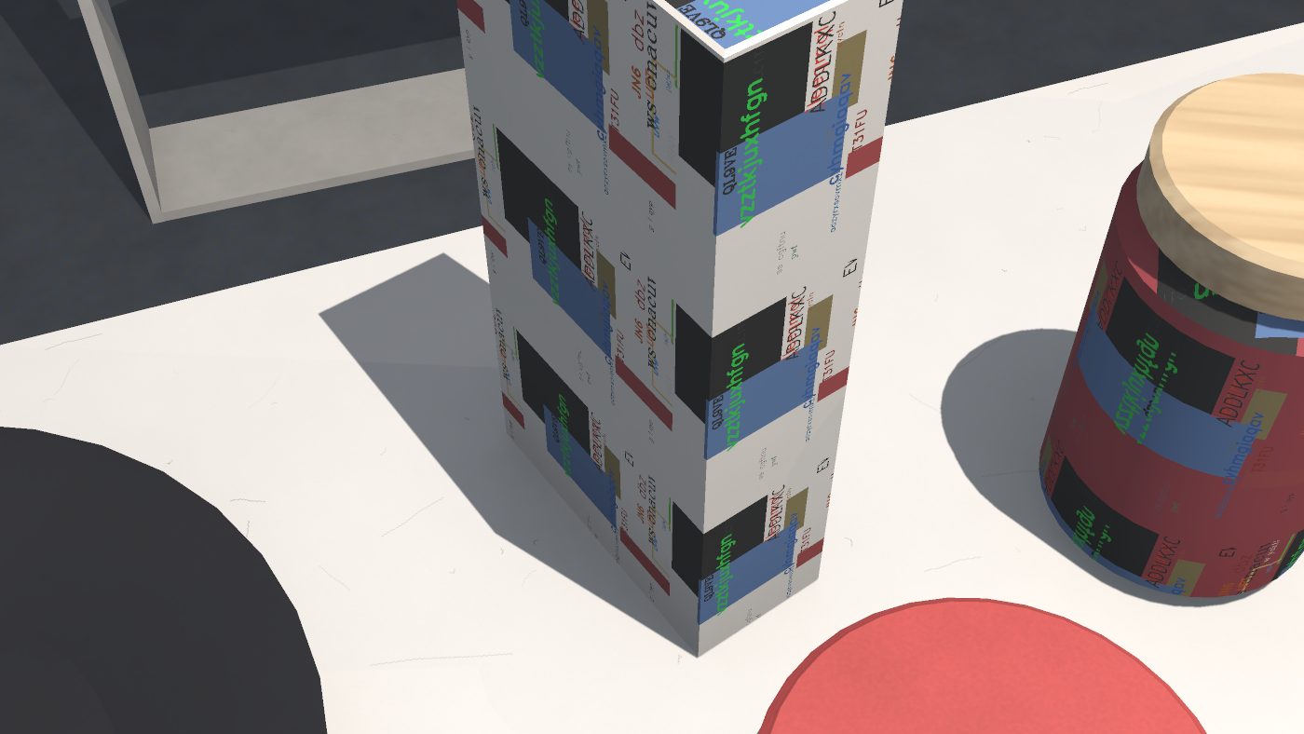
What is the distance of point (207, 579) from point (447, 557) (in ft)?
0.187

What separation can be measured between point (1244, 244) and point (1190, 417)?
4.5 cm

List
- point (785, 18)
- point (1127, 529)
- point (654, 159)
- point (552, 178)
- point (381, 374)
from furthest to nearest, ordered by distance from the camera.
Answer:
1. point (381, 374)
2. point (1127, 529)
3. point (552, 178)
4. point (654, 159)
5. point (785, 18)

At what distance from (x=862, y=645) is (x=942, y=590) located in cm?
13.3

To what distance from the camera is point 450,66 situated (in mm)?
1944

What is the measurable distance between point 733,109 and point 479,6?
3.05 inches

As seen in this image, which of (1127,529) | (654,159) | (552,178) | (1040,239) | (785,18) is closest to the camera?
(785,18)

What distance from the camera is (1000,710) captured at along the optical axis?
0.782 ft

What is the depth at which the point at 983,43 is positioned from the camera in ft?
6.477

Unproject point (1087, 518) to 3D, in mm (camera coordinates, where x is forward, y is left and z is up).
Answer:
(366, -103, -36)

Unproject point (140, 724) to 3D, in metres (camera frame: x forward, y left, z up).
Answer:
(0.343, 0.114, -0.079)

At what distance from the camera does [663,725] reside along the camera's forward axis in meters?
0.350

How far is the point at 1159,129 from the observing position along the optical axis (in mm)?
316

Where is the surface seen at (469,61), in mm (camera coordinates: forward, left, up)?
(310, 37, 61)

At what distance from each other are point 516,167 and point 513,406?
9.0 centimetres

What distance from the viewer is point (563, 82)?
0.914 ft

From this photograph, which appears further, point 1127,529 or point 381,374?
point 381,374

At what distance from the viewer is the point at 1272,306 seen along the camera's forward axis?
29.7 centimetres

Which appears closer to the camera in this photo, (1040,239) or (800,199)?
(800,199)

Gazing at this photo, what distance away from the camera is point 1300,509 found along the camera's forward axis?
0.342m

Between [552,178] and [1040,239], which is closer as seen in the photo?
[552,178]

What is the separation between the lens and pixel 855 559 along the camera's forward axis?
1.245 feet

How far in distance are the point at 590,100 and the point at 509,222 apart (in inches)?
2.54
